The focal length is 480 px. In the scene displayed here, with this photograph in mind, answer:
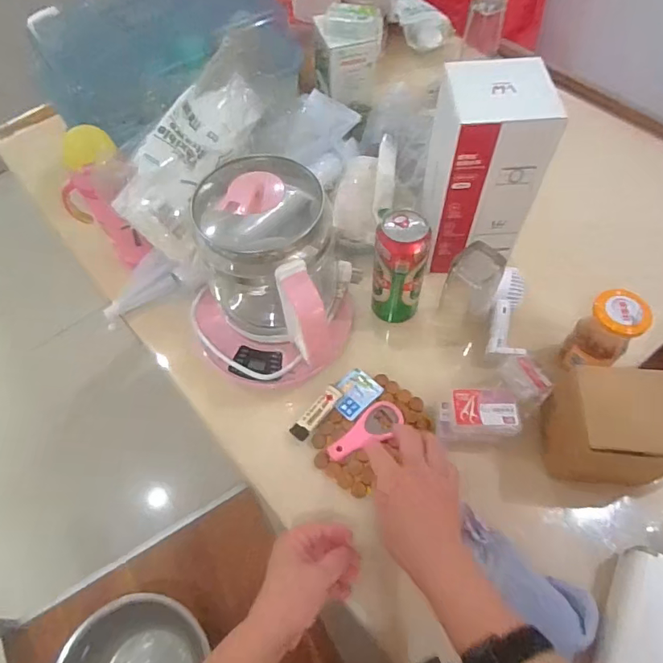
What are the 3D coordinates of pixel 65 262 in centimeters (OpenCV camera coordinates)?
(-81.4, -21.1, 148.1)

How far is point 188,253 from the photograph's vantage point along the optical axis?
23.94 inches

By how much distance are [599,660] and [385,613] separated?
202 millimetres

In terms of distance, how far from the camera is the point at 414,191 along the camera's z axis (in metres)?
0.73

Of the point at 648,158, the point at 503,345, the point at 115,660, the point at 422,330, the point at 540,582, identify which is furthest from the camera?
the point at 648,158

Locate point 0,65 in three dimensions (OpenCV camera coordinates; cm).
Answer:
(-119.7, -96.1, 174.8)

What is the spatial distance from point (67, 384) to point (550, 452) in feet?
4.67

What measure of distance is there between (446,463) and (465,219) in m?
0.31

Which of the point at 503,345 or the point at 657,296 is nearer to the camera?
the point at 503,345

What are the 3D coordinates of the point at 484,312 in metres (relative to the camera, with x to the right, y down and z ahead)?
(0.195, -0.024, 0.614)

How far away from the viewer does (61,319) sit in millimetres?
1521

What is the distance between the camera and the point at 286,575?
1.446 ft

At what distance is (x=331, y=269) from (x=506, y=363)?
0.24 m

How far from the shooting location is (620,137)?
87.1cm

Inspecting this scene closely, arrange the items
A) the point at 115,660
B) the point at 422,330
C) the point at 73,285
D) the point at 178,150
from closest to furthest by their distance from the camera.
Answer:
the point at 178,150, the point at 422,330, the point at 115,660, the point at 73,285

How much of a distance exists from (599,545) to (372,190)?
534mm

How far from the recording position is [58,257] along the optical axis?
146.3cm

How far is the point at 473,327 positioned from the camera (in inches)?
24.62

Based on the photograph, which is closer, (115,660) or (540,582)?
(540,582)

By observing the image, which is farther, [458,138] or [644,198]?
[644,198]

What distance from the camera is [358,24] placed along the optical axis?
30.26 inches

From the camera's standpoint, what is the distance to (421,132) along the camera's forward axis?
2.436ft

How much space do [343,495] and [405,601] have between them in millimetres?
124
